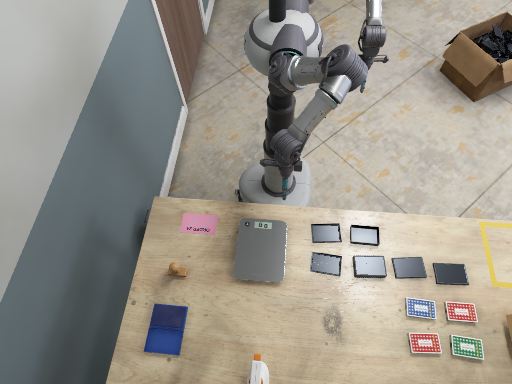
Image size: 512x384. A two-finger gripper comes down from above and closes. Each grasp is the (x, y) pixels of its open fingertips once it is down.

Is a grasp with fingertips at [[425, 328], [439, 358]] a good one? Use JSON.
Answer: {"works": true}

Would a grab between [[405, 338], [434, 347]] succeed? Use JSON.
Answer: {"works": false, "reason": "finger_hits_object"}

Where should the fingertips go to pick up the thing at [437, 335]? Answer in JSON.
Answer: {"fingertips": [[422, 328], [427, 358]]}

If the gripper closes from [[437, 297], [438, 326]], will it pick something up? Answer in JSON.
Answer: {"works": false, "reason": "slips"}

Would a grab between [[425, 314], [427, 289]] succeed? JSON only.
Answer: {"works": false, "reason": "finger_hits_object"}

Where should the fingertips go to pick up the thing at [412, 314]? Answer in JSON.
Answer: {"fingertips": [[419, 295], [421, 322]]}

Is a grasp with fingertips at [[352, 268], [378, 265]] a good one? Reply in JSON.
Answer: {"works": false, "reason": "finger_hits_object"}

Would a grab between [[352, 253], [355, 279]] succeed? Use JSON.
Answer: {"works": false, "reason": "off_balance"}

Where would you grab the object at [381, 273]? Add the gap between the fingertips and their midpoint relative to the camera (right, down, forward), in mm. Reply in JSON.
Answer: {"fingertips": [[367, 254], [371, 281]], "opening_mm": 90, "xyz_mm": [374, 250, 1191]}

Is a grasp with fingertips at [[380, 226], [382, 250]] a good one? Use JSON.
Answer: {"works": false, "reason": "slips"}

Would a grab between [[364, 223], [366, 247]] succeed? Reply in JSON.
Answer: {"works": true}

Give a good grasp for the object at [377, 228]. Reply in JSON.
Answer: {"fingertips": [[364, 222], [365, 247]]}

